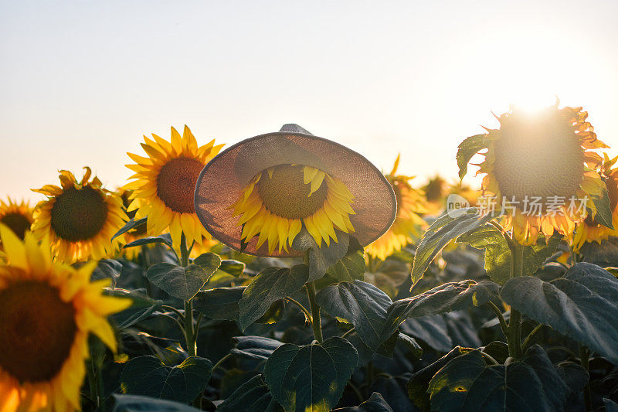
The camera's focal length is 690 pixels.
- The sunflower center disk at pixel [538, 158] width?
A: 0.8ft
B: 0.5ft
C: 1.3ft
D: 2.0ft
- B
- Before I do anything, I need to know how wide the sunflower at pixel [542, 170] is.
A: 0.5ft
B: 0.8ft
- B
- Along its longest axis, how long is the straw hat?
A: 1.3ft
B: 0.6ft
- A
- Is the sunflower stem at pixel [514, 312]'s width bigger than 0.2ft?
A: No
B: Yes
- A
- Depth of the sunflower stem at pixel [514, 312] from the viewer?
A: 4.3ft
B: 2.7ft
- A
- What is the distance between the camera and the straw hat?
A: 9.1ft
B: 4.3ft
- B
